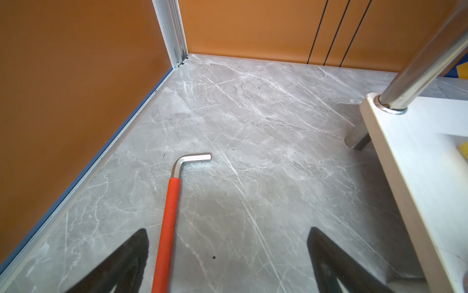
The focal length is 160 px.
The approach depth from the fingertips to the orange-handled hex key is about 4.1 centimetres.
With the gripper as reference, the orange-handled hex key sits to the left.
